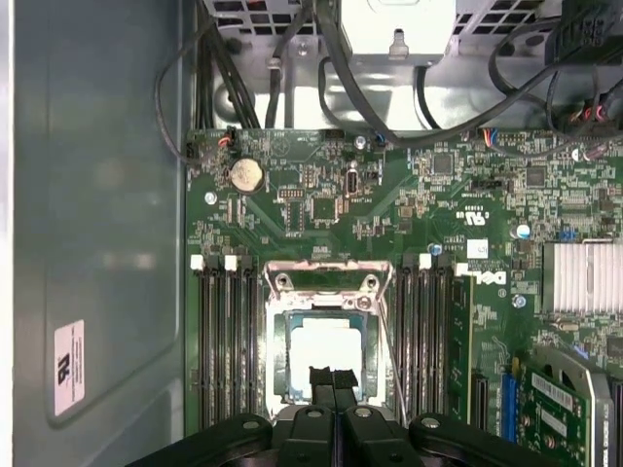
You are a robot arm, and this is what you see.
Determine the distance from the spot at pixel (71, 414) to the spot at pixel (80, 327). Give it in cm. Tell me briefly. ~3.2 cm
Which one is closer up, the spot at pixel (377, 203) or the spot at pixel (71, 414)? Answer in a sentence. The spot at pixel (71, 414) is nearer the lens.
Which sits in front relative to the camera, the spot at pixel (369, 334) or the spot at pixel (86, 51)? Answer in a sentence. That would be the spot at pixel (86, 51).
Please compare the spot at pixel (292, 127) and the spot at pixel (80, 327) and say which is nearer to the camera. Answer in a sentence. I'd say the spot at pixel (80, 327).
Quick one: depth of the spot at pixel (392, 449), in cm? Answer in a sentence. I'd estimate 9.0 cm.
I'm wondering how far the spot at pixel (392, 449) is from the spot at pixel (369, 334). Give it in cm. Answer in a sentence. They're about 15.5 cm apart.
